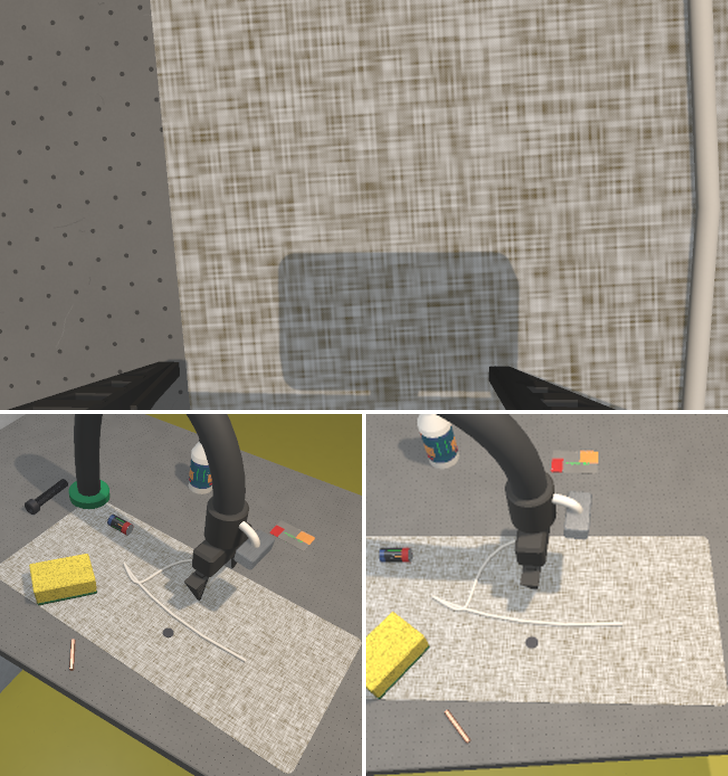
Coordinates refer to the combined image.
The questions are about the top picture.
Looking through the camera, the point at x=233, y=281 is about 0.140 m away.
The camera sees the point at x=408, y=287 at a depth of 0.138 m.
The camera sees the point at x=27, y=199 at a depth of 0.142 m.
The distance from the point at x=186, y=169 to the point at x=722, y=250 is 0.176 m.
The Euclidean distance from the point at x=233, y=281 to the point at x=25, y=135 measures 0.086 m.
